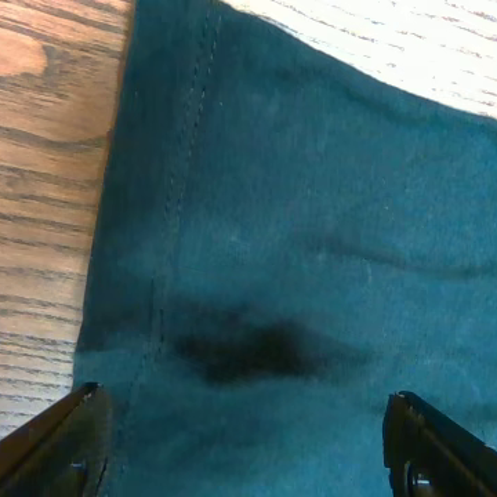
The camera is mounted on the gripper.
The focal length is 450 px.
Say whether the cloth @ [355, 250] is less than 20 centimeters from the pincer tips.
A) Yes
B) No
A
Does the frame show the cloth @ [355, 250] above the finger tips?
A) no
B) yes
B
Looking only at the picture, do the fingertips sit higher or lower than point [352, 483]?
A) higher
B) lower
A
